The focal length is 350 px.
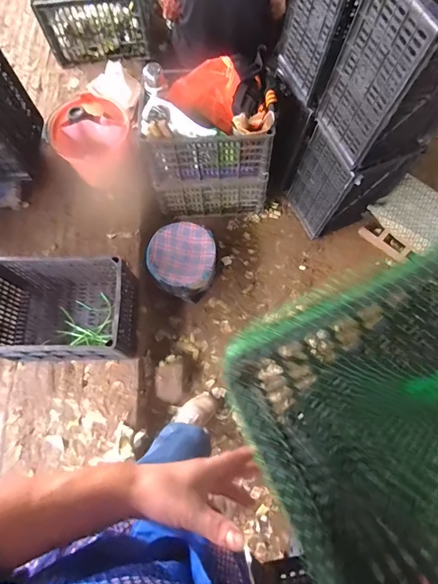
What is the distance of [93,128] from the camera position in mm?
1273

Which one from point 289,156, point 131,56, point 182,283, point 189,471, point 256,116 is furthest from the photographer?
point 131,56

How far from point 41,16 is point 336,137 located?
4.504 feet

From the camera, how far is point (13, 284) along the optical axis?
1193 mm

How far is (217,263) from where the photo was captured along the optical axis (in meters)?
1.419

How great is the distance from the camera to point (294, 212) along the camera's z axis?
59.04 inches

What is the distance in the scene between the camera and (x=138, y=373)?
47.03 inches

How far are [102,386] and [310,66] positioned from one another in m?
1.202

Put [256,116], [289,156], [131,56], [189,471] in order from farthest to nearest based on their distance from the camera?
[131,56] > [289,156] > [256,116] > [189,471]

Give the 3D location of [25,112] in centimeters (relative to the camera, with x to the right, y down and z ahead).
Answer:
(-74.0, -68.8, 134.3)

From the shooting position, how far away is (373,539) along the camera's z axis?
42.3 cm

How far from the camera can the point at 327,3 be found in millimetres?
918

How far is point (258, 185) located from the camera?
1.336 m

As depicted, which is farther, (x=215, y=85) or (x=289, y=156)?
(x=289, y=156)

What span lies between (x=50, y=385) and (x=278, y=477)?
3.617ft

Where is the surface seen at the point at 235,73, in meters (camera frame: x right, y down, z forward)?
(0.051, -0.678, 1.092)

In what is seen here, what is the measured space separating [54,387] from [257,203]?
1017mm

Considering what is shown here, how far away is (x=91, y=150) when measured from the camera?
51.54 inches

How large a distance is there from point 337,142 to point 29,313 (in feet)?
3.867

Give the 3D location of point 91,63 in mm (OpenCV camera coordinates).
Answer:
(-604, -1079, 1662)

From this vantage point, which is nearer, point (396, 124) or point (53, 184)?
point (396, 124)

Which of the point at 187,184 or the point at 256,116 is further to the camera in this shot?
the point at 187,184

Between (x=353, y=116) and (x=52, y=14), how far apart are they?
1.372 meters
